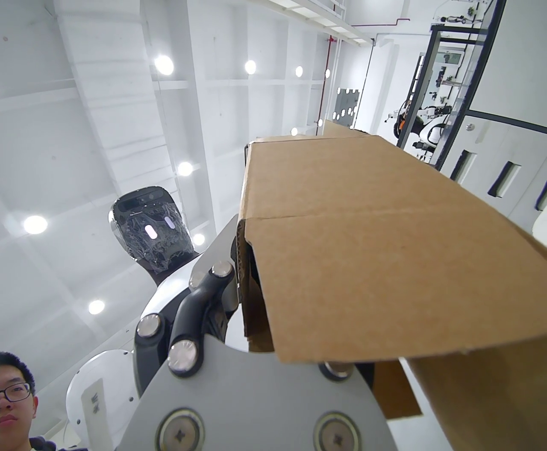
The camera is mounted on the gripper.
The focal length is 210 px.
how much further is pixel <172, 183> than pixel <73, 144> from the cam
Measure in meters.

About 1.04 m further away.

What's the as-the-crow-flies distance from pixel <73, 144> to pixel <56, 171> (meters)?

The distance is about 0.47 m.

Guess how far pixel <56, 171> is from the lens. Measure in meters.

2.97 m from the camera.

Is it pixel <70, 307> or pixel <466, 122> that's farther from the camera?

Pixel <70, 307>.

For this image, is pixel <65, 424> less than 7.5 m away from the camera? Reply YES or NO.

YES

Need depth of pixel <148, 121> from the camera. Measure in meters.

3.55 m.

